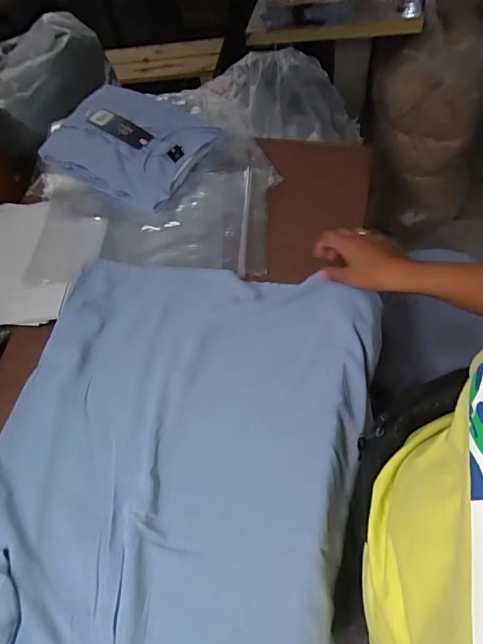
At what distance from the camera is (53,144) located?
75.5 centimetres

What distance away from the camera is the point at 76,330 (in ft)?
1.94

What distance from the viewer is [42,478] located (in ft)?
1.59

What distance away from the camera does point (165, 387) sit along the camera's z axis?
0.54 metres

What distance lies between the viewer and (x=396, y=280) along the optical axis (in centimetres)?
47.7

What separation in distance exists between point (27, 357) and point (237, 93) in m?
0.71

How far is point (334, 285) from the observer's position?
1.928ft

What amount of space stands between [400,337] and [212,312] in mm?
480

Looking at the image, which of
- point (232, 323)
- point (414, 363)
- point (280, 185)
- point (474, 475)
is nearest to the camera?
point (474, 475)

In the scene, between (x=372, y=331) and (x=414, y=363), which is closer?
(x=372, y=331)

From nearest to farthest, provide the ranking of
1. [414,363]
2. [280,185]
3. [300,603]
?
[300,603]
[280,185]
[414,363]

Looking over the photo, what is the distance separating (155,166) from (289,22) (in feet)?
2.74

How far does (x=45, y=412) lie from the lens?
53.6 cm

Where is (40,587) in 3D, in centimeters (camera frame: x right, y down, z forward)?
(-20.5, 27.0, 42.5)

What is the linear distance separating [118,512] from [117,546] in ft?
0.11

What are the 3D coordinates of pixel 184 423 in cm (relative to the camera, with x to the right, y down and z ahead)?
(-7.0, 12.3, 50.8)

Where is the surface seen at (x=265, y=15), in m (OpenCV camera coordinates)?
(0.072, -0.903, 1.229)

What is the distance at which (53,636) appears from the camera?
1.322ft

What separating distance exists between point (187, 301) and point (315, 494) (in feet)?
1.01

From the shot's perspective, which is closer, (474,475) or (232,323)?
(474,475)

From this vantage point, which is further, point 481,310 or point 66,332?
point 66,332

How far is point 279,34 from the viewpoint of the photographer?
125.1 centimetres

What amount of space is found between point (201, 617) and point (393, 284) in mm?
400
